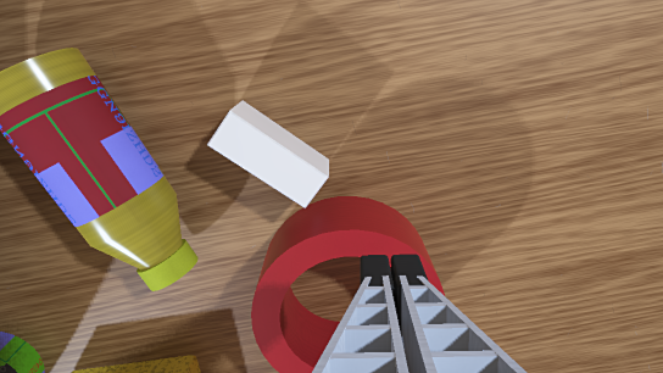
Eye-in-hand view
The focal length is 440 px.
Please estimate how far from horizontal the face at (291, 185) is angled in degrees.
0°
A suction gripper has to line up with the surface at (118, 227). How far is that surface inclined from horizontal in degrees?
13°
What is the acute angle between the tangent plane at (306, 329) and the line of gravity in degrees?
0°
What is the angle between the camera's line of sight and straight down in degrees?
20°
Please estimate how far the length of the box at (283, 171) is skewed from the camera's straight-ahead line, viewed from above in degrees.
54°
